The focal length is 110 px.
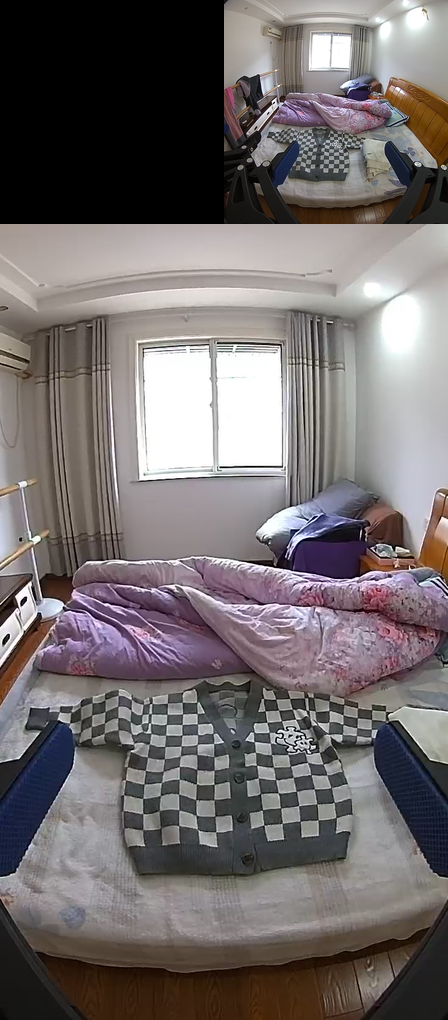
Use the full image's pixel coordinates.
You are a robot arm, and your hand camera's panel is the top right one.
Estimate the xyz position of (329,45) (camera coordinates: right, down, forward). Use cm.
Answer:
(-24.0, -225.3, 310.7)

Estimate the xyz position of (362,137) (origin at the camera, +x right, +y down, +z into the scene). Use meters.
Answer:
(0.303, 0.302, 1.185)

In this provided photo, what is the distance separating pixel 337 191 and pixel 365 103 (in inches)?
44.82

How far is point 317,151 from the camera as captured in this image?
0.96 metres

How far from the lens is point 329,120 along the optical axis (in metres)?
1.34

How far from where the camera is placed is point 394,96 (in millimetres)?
1792

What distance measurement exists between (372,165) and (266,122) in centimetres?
233.8

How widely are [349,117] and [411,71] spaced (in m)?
1.36

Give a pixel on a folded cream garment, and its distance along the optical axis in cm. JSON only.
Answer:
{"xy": [375, 156], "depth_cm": 78.2}

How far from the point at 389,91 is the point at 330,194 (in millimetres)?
2082

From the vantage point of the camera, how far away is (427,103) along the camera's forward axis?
0.99 metres

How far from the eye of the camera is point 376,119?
131.6 centimetres

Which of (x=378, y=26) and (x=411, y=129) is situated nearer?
(x=411, y=129)

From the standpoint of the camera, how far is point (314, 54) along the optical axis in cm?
323.8

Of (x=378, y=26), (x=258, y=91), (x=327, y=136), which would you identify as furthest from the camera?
(x=378, y=26)

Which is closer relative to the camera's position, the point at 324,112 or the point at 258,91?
the point at 324,112

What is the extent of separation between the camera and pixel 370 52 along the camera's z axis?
3139 mm

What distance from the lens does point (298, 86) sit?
11.452ft
